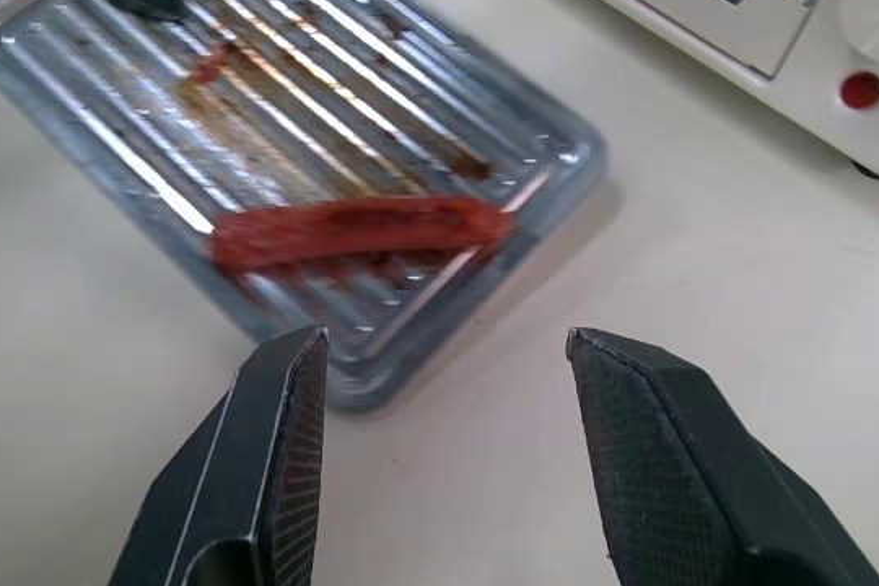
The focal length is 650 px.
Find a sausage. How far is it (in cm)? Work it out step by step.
Pixel: (358, 230)
Edges: (210, 244), (511, 214)
Span in the image = √((511 − 210)² + (244 − 214)²) = 302 px
True span ≈ 11.0 cm
Depth = focal length × true span / span in the image = 650 × 11.0 / 302 = 23.7 cm
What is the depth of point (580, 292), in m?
0.226
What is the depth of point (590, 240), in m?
0.238
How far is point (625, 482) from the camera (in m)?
0.078
